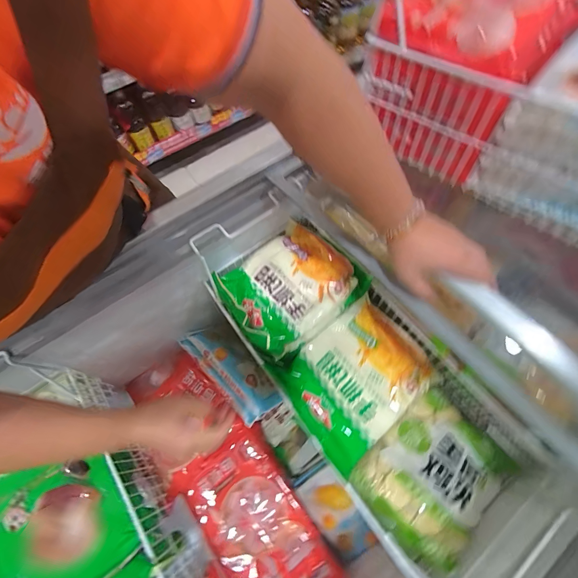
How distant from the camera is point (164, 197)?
577 millimetres

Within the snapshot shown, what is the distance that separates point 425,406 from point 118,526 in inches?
21.67

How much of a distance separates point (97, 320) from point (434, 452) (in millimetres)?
627

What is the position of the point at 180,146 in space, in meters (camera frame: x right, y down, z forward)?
(-0.548, -0.720, 1.520)

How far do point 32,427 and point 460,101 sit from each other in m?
0.659

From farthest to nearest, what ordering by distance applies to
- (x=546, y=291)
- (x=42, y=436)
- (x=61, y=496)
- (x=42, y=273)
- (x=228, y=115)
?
(x=228, y=115) → (x=546, y=291) → (x=61, y=496) → (x=42, y=436) → (x=42, y=273)

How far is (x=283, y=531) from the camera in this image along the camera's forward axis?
650mm

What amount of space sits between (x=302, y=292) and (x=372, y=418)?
0.260m

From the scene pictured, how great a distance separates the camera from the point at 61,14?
0.155 metres

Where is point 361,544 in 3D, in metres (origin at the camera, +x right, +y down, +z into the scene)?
(0.168, 0.588, 0.696)

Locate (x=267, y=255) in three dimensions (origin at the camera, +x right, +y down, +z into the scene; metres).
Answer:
(-0.046, -0.071, 0.644)

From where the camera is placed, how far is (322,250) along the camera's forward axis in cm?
63.2

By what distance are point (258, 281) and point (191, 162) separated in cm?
132.3

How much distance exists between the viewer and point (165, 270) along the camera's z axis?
21.37 inches

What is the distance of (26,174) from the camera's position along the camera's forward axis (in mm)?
193

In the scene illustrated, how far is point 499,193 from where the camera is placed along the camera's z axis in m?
0.462

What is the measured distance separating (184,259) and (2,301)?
305mm

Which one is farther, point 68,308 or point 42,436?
point 68,308

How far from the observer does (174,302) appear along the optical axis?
2.102ft

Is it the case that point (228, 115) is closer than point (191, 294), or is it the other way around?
point (191, 294)

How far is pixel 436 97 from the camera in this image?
42.5 centimetres

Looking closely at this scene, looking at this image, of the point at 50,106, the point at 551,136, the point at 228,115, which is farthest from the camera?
the point at 228,115

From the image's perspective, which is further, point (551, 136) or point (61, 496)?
point (61, 496)
